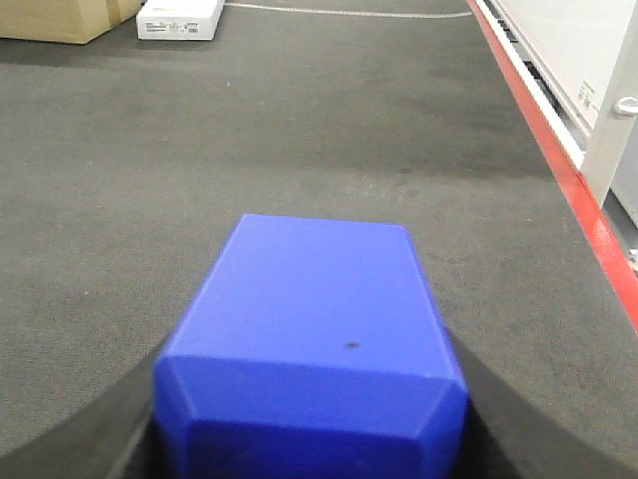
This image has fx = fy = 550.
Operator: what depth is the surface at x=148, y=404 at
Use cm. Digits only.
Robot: 8.7
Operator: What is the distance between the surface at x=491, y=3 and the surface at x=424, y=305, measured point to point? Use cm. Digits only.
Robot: 147.1
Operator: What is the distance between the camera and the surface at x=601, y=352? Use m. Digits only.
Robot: 0.446
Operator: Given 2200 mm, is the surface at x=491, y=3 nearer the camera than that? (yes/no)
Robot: yes
